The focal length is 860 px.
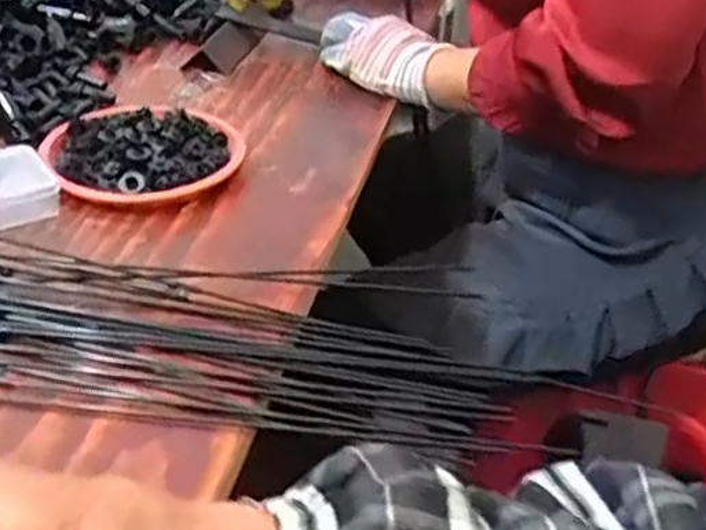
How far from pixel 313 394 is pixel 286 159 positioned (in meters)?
0.28

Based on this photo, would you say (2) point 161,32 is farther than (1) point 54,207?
Yes

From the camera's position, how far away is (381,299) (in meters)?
0.85

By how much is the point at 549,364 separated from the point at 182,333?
0.46 meters

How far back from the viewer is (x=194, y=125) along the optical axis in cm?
69.4

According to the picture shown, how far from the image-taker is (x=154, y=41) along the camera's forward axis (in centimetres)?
90.8

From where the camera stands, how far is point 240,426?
449mm

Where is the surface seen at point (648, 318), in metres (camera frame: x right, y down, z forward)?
(0.277, 0.050, 0.829)

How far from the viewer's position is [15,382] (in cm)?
46.3

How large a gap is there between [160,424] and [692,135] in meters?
0.50

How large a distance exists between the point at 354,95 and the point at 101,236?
1.081ft

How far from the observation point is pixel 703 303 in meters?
0.82

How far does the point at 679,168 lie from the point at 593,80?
0.17m

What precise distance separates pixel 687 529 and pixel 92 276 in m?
0.36

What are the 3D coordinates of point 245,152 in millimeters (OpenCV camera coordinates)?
(-88, -93, 704)

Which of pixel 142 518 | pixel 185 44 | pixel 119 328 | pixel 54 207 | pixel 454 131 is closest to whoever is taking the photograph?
pixel 142 518

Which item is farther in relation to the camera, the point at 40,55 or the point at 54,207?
the point at 40,55

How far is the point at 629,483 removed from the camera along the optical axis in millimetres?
329

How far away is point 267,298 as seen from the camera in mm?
533

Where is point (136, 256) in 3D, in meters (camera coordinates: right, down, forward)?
(-0.149, -0.006, 0.586)

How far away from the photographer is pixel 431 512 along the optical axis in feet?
0.94

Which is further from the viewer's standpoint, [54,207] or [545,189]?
[545,189]

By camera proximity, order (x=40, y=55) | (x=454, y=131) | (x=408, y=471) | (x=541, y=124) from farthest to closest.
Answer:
1. (x=454, y=131)
2. (x=40, y=55)
3. (x=541, y=124)
4. (x=408, y=471)
